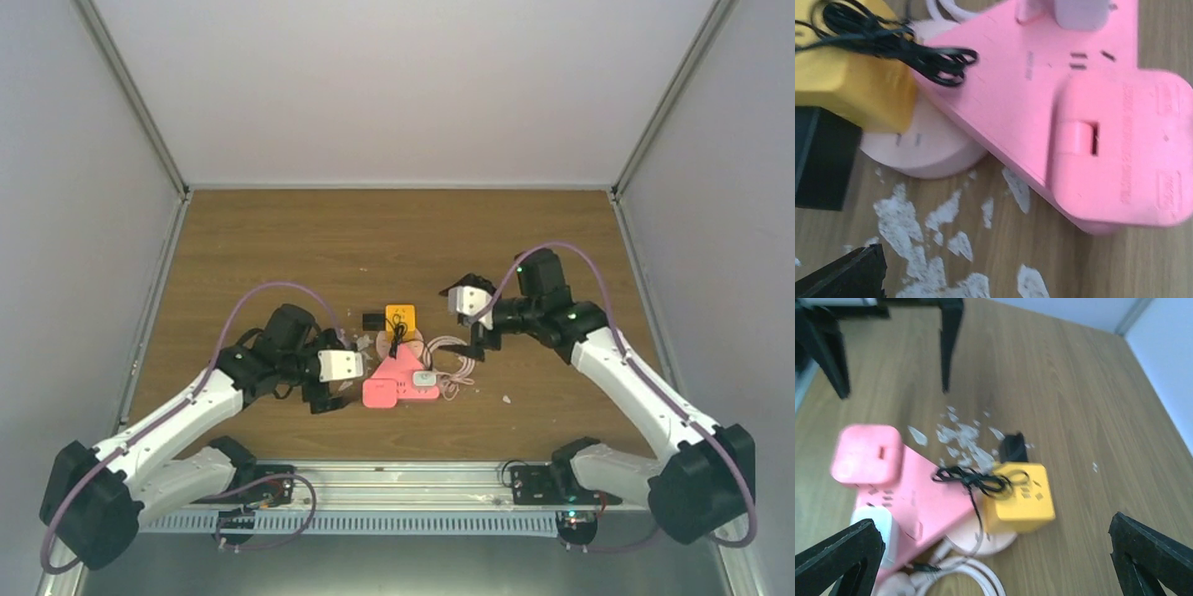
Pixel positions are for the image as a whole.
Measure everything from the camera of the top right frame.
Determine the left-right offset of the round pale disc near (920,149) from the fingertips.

7.0 centimetres to the left

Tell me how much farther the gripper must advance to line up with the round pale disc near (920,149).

10.5 centimetres

